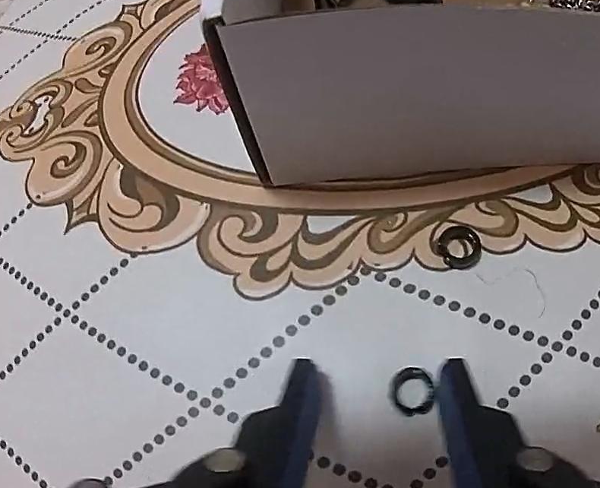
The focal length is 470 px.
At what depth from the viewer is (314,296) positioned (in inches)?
5.50

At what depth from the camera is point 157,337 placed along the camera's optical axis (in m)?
0.142

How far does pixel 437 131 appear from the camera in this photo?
0.427 ft

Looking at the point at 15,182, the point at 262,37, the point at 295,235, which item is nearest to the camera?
the point at 262,37

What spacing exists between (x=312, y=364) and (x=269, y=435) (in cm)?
3.7

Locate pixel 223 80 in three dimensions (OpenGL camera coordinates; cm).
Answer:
(-2.0, 4.1, -11.2)

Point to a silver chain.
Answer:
(579, 1)

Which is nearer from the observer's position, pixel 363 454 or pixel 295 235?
pixel 363 454

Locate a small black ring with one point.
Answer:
(413, 390)

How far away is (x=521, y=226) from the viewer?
13.9 cm

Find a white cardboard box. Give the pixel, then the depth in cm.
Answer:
(495, 92), 11.4 cm

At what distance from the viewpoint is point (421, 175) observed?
5.95 inches

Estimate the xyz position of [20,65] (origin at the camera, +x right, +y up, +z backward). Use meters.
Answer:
(-0.168, 0.102, -0.224)

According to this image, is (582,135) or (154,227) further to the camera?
(154,227)

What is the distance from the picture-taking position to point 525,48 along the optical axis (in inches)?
3.85

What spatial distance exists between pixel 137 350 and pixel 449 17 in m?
0.130

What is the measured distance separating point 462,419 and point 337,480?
1.82 inches

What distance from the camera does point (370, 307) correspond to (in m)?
0.136

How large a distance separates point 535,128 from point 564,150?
0.019 metres

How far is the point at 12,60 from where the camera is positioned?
22.8 centimetres
